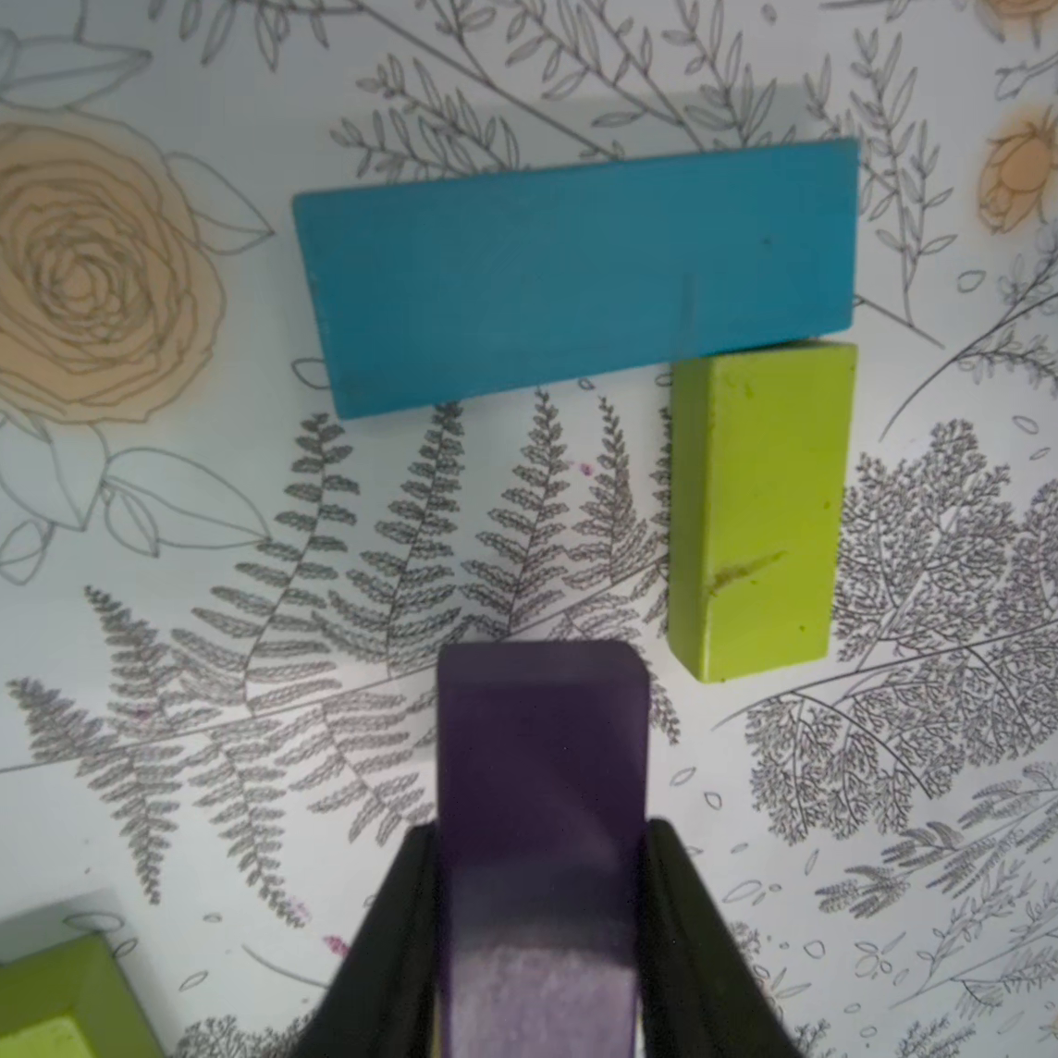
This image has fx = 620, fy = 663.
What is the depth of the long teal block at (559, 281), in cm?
10.0
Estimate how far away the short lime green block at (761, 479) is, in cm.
11.4
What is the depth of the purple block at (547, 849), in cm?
8.8
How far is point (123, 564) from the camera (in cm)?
10.2
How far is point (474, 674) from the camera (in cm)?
8.2
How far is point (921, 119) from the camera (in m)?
0.12
